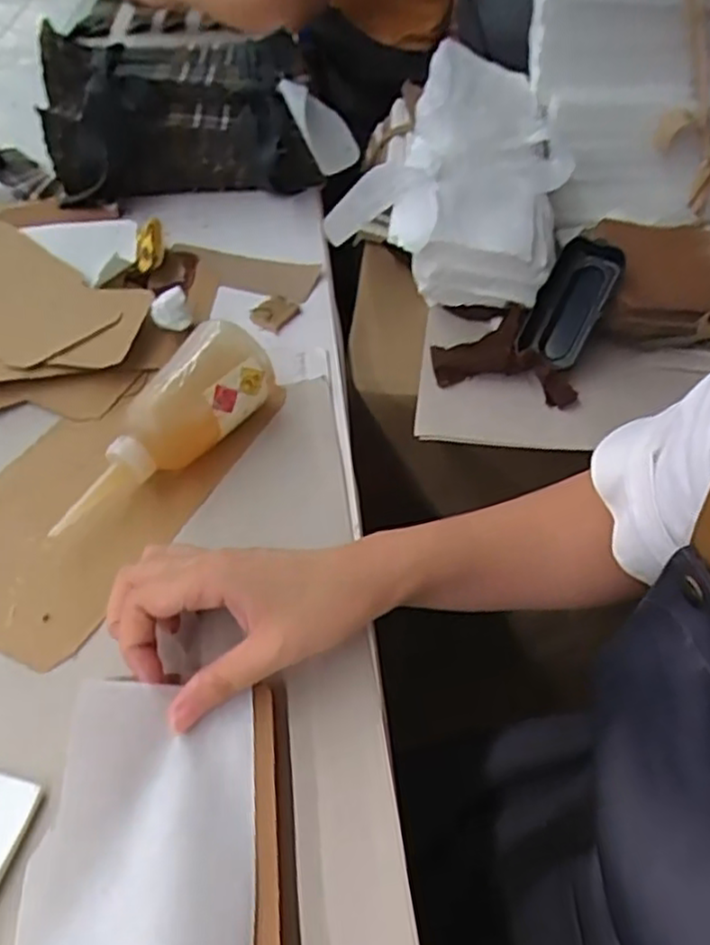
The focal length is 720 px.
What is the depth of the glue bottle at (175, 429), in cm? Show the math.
Opposite edges: (240, 326), (53, 538)
True size ≈ 18.2 cm
Size in pixels = √((240 − 53)² + (538 − 326)²) = 283 px
Distance = focal length × true size ÷ size in pixels = 720 × 18.2 ÷ 283 = 46.3 cm
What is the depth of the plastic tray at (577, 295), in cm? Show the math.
Opposite edges: (603, 242), (541, 357)
True size ≈ 10.6 cm
Size in pixels = √((603 − 541)² + (357 − 242)²) = 131 px
Distance = focal length × true size ÷ size in pixels = 720 × 10.6 ÷ 131 = 58.3 cm
